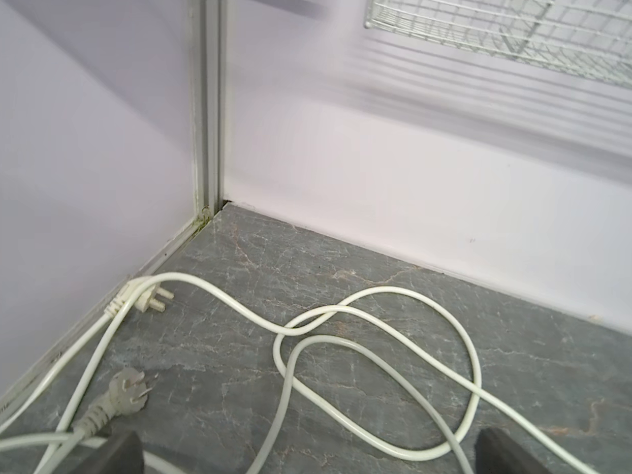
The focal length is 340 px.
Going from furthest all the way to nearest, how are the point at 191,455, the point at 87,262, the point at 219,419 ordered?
the point at 87,262
the point at 219,419
the point at 191,455

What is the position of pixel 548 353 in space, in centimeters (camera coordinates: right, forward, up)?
(27.1, 40.7, -12.9)

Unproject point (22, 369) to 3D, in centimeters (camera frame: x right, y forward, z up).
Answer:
(-28.3, 31.1, -12.0)

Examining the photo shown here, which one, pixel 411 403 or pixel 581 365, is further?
pixel 581 365

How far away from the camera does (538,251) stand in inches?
18.76

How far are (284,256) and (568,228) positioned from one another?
0.367m

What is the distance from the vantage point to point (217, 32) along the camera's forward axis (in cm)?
43.8

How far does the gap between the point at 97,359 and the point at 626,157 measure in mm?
587

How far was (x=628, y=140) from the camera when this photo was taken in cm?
40.2

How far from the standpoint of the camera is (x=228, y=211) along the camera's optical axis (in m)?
0.520

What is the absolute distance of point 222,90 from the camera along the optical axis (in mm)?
476

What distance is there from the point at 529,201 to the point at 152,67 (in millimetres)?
479

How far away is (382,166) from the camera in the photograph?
18.82 inches

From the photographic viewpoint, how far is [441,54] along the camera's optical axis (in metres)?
0.405

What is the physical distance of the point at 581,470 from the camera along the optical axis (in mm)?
297

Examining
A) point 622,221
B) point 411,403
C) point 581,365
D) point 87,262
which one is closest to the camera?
point 411,403

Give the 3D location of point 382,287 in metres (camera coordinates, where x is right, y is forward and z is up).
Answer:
(0.084, 0.439, -0.062)

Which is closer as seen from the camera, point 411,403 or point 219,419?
point 219,419

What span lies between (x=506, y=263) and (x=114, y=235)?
51.4 cm

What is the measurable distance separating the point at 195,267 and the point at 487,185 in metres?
0.383

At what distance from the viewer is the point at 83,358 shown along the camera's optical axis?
29.6cm

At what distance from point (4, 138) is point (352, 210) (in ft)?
1.292

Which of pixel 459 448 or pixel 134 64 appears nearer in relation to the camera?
pixel 459 448
